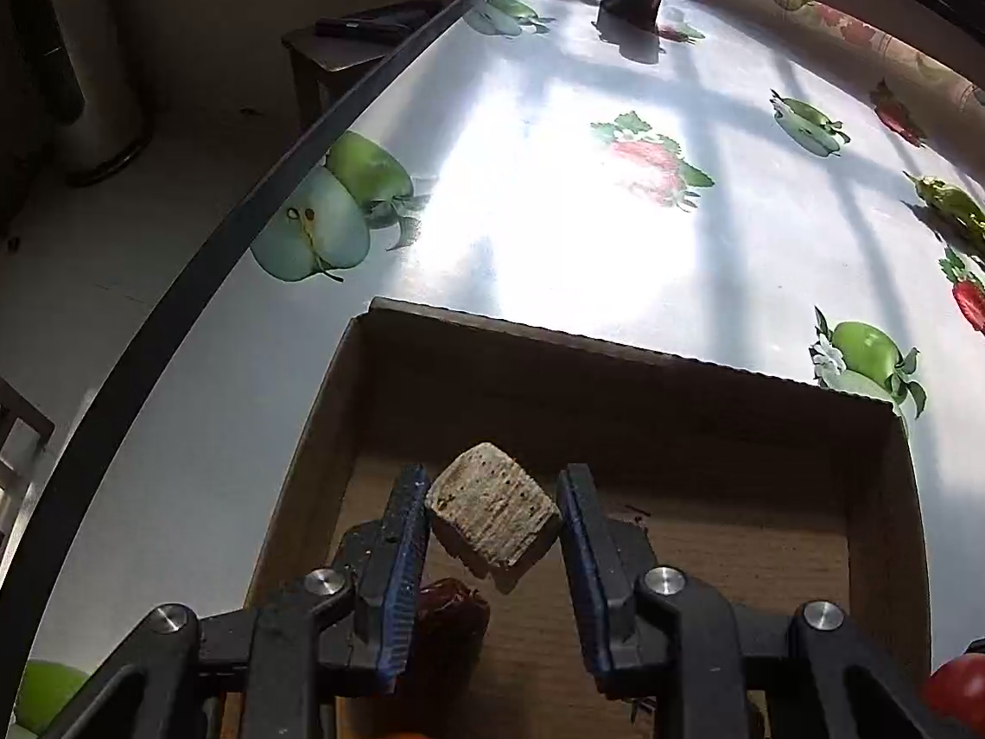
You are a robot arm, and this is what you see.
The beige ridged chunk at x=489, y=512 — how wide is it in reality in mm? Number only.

26

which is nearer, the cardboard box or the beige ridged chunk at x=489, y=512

beige ridged chunk

